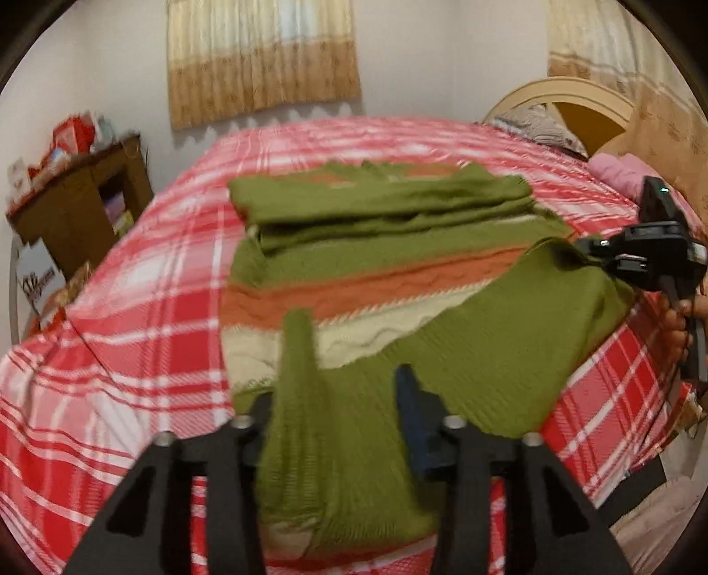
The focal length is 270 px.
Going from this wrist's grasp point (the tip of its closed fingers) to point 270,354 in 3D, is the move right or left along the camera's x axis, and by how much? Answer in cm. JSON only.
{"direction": "left", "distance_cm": 4.4}

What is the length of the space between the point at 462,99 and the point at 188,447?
2.83 meters

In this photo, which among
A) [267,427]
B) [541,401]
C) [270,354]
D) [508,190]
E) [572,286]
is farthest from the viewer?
[508,190]

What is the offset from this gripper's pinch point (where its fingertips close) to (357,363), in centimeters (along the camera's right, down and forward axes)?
(0.6, -0.1, 1.4)

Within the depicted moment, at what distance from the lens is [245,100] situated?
1.54 m

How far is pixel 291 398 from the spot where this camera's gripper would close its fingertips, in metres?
0.04

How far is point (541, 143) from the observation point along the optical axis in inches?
37.47

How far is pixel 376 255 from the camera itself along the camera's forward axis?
0.22m

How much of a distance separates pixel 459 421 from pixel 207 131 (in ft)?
7.88

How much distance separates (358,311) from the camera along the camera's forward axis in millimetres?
177

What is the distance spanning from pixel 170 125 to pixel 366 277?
2380 millimetres

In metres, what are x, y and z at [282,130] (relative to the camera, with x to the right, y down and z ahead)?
(-0.262, -0.708, 0.939)

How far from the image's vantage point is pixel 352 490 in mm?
82

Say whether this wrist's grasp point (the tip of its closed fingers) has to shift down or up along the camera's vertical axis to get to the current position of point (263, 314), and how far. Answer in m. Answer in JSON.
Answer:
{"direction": "up", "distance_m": 0.026}

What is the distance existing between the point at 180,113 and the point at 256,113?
2.084ft

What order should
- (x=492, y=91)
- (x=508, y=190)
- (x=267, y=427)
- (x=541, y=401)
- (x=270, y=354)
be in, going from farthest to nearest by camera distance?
(x=492, y=91)
(x=508, y=190)
(x=270, y=354)
(x=541, y=401)
(x=267, y=427)

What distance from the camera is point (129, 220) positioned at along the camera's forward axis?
1443 millimetres

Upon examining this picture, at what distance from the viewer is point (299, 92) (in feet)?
5.32

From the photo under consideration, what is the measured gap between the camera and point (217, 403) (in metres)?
0.14

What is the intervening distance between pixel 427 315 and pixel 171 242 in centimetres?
27.0

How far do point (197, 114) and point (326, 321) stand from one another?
7.407 ft

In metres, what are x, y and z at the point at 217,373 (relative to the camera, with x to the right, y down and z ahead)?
(-0.078, 0.044, 0.148)

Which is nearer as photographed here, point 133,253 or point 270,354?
point 270,354

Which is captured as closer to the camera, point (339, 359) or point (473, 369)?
point (473, 369)

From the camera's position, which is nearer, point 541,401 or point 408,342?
point 541,401

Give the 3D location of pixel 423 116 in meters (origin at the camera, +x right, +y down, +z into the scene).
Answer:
(0.714, -1.713, 1.999)

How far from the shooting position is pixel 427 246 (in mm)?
231
